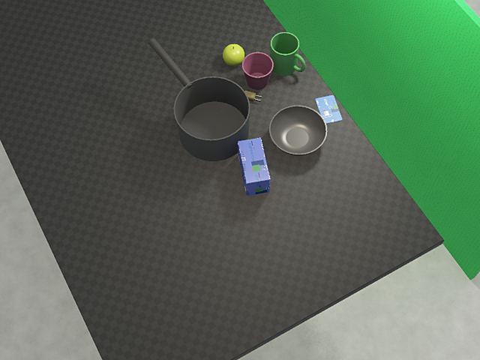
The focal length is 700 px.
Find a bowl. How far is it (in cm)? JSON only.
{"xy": [298, 130], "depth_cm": 192.7}
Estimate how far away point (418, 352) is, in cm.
237.0
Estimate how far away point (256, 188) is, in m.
1.81
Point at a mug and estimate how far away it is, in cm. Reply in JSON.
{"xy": [286, 61], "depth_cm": 195.7}
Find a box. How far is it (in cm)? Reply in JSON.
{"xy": [253, 166], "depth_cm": 179.6}
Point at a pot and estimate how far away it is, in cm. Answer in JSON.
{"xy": [208, 113], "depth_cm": 195.6}
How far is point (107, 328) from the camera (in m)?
1.68
